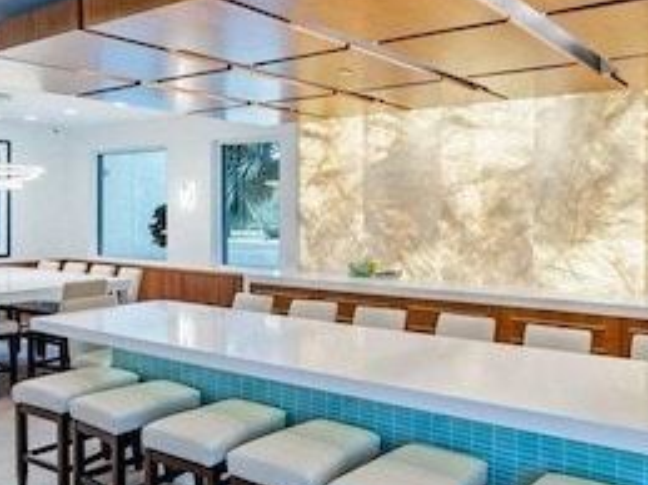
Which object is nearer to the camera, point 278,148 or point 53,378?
point 53,378

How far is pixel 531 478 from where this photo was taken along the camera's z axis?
2.29 meters

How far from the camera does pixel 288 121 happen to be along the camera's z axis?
21.8 ft

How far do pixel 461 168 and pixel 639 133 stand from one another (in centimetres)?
155

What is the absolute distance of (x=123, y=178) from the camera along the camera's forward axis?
32.9 feet

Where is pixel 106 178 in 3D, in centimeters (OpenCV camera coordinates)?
(-305, -98, 1019)

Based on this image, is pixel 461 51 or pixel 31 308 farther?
pixel 31 308

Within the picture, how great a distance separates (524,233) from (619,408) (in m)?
3.28

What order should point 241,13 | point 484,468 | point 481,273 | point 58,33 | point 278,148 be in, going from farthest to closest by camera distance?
point 278,148 > point 481,273 > point 58,33 > point 241,13 > point 484,468

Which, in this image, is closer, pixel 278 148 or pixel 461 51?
pixel 461 51

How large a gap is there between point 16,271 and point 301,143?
391 centimetres

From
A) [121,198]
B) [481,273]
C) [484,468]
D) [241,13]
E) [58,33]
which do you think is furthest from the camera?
[121,198]

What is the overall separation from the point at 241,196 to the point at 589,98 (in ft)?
16.0

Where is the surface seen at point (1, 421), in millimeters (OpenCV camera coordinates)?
(-2286, 1302, 5350)

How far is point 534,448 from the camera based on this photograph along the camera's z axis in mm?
2287

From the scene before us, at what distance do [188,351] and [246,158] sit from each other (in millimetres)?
5473

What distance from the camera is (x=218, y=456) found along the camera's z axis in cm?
274

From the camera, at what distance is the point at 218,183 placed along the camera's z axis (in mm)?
8389

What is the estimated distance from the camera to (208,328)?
11.7ft

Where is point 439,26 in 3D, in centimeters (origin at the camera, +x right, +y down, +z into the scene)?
(55, -100, 284)

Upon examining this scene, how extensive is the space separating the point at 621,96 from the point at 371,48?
2.27 metres

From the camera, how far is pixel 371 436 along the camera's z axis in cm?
260

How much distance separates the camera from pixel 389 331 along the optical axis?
3361 millimetres
